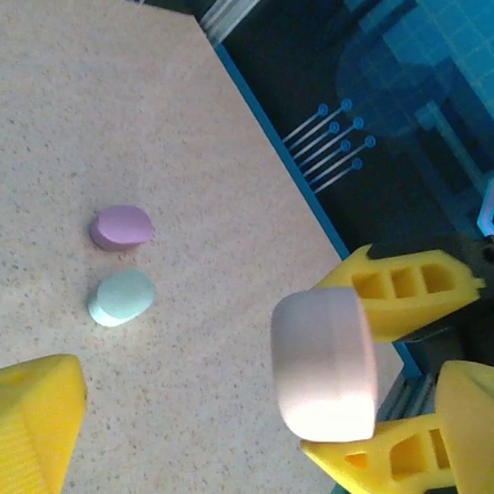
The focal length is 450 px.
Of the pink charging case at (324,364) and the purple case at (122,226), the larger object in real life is the purple case.
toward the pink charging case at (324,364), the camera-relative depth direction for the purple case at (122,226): closer
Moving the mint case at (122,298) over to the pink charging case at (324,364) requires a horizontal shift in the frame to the right.
